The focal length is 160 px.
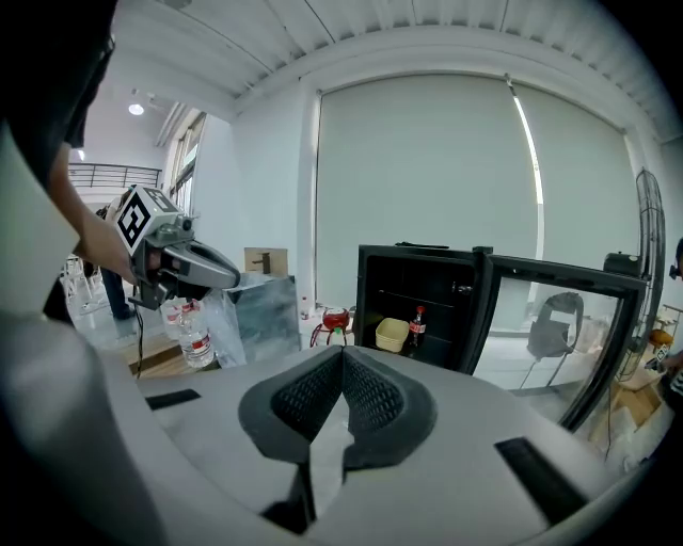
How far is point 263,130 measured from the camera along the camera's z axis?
1232mm

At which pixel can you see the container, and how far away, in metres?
(392,334), 0.679 metres

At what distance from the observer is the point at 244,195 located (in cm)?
142.8

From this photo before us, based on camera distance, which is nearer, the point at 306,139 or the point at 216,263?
the point at 216,263

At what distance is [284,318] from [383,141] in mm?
1596

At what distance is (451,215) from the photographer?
0.970 metres

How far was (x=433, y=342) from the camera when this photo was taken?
0.617m

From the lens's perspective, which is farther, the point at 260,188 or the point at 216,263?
the point at 260,188

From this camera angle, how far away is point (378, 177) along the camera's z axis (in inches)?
44.34

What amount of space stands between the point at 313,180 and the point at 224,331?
4.575 ft

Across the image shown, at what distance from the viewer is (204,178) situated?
6.006 feet

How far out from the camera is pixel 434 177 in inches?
38.06

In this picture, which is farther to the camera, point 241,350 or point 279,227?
point 279,227

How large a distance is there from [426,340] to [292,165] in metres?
1.486

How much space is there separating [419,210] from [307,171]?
0.969 m

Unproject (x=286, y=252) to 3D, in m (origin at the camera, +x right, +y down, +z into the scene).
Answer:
(-0.459, -0.147, 1.290)

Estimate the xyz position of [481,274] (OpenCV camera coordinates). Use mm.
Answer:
(311, 10, 294)

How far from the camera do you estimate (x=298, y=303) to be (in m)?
1.336
